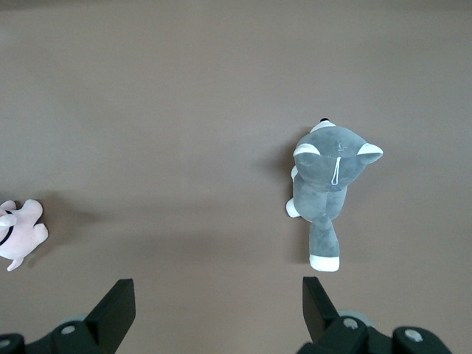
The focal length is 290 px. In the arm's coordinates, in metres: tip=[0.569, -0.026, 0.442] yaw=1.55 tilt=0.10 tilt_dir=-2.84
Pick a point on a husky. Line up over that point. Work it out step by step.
Husky: pixel (329, 189)
Going straight down, the gripper lands at: (237, 200)
Gap right in the picture ≈ 0.160 m
Gap up in the picture ≈ 0.031 m
Picture right, in the arm's axes = (cos(yaw), sin(yaw)) = (cos(1.55), sin(1.55)) = (0.021, 1.000)
Picture up, in the arm's axes = (-sin(yaw), cos(yaw)) = (-1.000, 0.021)
Move = gap right · picture right + gap up · picture up = 0.160 · (0.021, 1.000) + 0.031 · (-1.000, 0.021) = (-0.028, 0.161) m
Target = tip + move = (0.569, -0.026) + (-0.028, 0.161) = (0.541, 0.135) m
Length of the move = √((-0.028)² + 0.161²) = 0.163 m
Lined up to begin with (within 0.02 m)? 0.163 ≥ 0.02, so no
